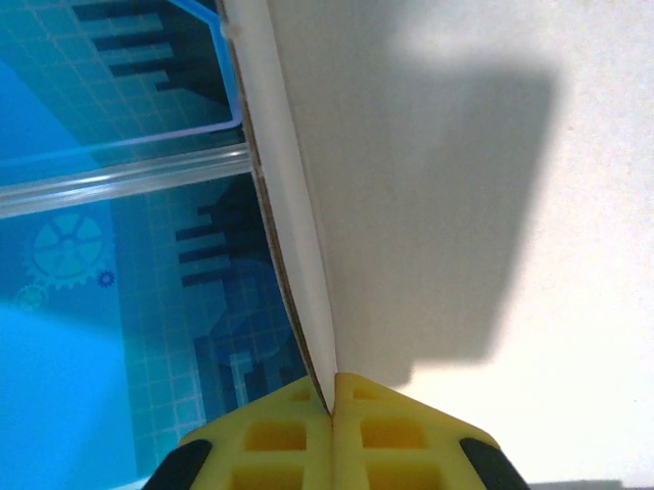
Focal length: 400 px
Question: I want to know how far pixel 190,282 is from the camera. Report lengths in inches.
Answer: 27.0 inches.

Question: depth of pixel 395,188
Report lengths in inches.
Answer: 3.3 inches.

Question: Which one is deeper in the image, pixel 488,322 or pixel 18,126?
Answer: Pixel 18,126.

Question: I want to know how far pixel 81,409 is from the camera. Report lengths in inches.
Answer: 24.1 inches.

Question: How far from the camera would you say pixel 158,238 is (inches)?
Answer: 27.8 inches.

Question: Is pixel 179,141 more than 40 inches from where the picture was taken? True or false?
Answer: False.

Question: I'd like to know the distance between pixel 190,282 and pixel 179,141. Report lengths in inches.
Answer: 9.6 inches.

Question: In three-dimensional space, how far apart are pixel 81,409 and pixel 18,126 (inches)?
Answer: 17.1 inches.

